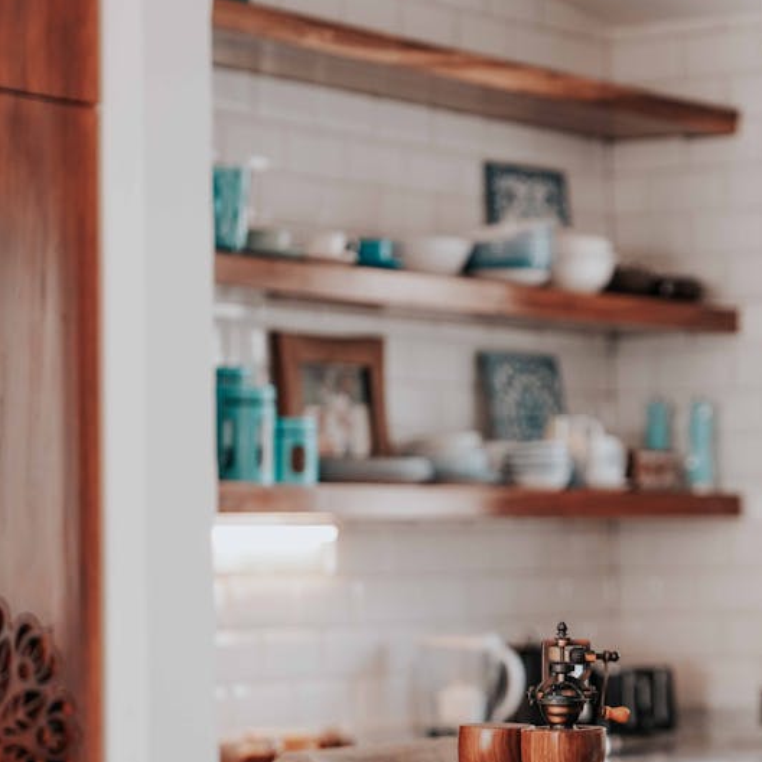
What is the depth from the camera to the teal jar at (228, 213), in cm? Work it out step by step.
Edge pixels: (230, 165), (230, 252)
Physical span across the view ≈ 17.1 cm
Span in the image = 252 - 165 = 87 px
Focal length ≈ 2250 px
Depth = focal length × physical span / span in the image = 2250 × 17.1 / 87 = 442.2 cm
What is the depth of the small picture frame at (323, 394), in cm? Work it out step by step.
Edge pixels: (325, 335), (325, 460)
Physical span across the view ≈ 28.3 cm
Span in the image = 460 - 335 = 125 px
Depth = focal length × physical span / span in the image = 2250 × 28.3 / 125 = 509.4 cm
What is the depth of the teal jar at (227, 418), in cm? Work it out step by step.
Edge pixels: (231, 365), (231, 481)
Physical span across the view ≈ 22.7 cm
Span in the image = 481 - 365 = 116 px
Depth = focal length × physical span / span in the image = 2250 × 22.7 / 116 = 440.3 cm
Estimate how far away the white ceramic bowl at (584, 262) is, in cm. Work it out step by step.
Edge pixels: (585, 233), (585, 295)
Physical span across the view ≈ 14.8 cm
Span in the image = 295 - 233 = 62 px
Depth = focal length × physical span / span in the image = 2250 × 14.8 / 62 = 537.1 cm
